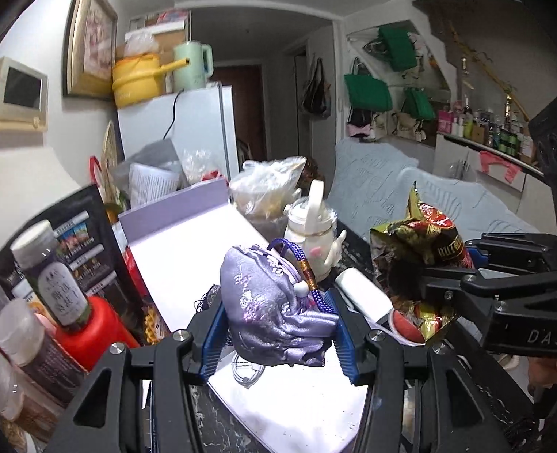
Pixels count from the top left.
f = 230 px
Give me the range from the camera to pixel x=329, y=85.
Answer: Around 1777 mm
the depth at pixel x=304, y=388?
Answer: Around 249 mm
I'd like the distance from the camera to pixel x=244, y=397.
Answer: Around 237 mm
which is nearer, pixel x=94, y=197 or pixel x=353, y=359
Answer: Pixel x=353, y=359
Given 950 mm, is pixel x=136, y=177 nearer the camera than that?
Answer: Yep
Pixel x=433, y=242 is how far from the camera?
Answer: Around 89 mm
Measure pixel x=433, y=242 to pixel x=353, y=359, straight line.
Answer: Around 67 mm
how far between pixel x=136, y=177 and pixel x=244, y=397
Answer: Around 498 mm
